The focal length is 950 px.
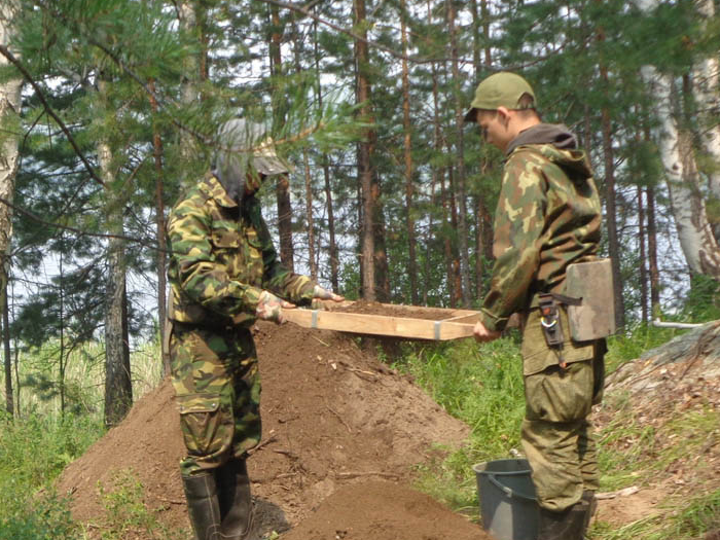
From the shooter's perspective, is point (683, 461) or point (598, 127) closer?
point (683, 461)

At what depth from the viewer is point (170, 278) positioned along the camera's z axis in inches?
209

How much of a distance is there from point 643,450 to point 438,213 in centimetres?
1186

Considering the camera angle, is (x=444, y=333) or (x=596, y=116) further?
(x=596, y=116)

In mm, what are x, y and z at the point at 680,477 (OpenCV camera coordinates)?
(1900, 1243, 5845)

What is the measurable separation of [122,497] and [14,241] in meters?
13.2

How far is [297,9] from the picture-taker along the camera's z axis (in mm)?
2823

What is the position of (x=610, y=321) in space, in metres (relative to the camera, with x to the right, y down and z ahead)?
(1.17, 0.24, 4.59)

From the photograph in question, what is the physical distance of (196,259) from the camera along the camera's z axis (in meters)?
4.91

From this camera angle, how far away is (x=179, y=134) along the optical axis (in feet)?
9.51

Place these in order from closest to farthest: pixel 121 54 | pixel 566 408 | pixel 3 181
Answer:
1. pixel 121 54
2. pixel 566 408
3. pixel 3 181

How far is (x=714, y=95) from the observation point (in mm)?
13939

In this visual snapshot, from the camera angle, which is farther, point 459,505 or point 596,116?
point 596,116

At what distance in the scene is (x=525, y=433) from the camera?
481 centimetres

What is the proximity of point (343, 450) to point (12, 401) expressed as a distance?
14584 mm

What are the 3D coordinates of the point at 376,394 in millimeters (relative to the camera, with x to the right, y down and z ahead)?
(121, 928, 7096)

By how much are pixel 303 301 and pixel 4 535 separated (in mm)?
2086

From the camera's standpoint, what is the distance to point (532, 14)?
41.2ft

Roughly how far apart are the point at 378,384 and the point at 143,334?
1424cm

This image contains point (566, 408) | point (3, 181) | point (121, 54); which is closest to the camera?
point (121, 54)

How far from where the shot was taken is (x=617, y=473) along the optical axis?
618cm

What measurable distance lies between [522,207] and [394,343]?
4895 millimetres

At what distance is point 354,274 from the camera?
874 inches
